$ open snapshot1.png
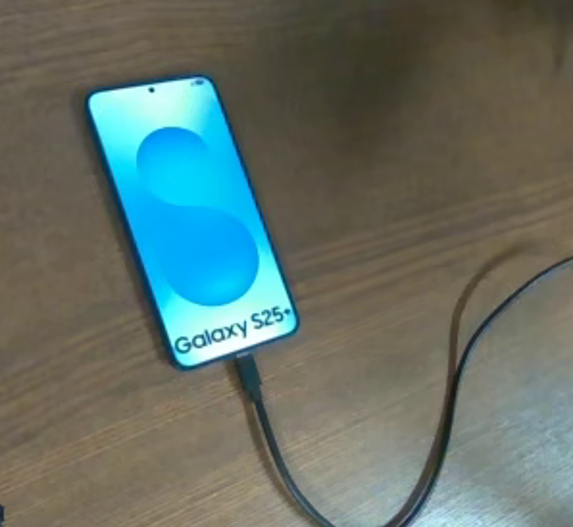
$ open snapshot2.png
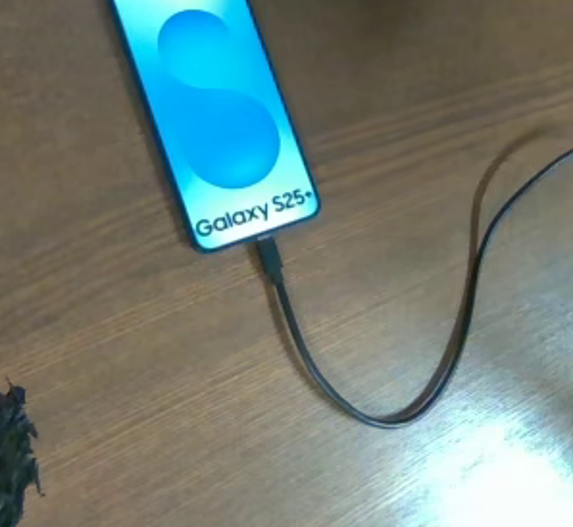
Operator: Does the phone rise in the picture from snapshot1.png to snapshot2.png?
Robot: yes
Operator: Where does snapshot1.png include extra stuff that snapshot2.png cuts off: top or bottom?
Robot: top
